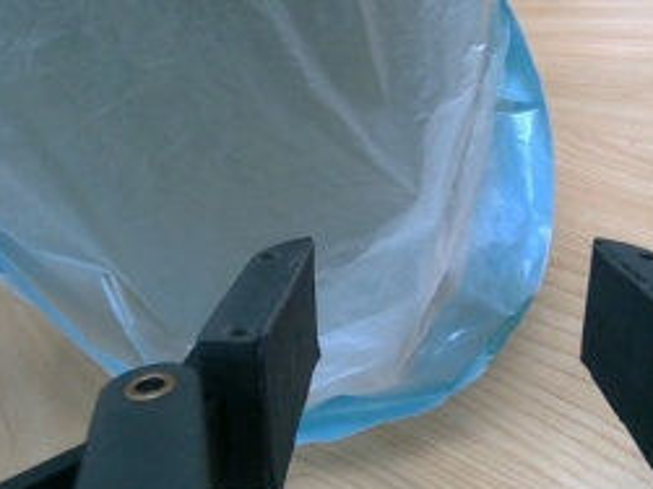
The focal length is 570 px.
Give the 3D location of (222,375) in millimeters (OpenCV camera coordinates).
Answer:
(-13, 17, 74)

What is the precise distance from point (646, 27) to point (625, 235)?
0.24m

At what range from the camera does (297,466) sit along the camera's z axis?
193mm

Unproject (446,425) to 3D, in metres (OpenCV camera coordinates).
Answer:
(0.040, 0.061, 0.186)

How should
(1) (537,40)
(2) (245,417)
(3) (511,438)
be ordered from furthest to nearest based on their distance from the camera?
(1) (537,40) > (3) (511,438) > (2) (245,417)

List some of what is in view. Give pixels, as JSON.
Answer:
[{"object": "blue hem", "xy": [503, 237]}]

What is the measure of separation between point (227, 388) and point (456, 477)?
12.1 cm

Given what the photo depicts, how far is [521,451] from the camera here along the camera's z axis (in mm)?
168

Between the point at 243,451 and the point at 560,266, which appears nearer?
the point at 243,451

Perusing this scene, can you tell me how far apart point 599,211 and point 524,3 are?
13.22 inches

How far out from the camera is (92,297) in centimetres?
18.7

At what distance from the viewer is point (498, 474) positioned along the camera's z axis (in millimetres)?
165

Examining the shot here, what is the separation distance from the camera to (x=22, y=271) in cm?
18.9

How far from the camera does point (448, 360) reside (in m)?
0.16

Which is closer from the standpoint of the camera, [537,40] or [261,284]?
[261,284]

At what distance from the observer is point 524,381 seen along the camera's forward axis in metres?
0.19

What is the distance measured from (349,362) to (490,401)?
0.07 metres

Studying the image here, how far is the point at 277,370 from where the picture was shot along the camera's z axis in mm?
78
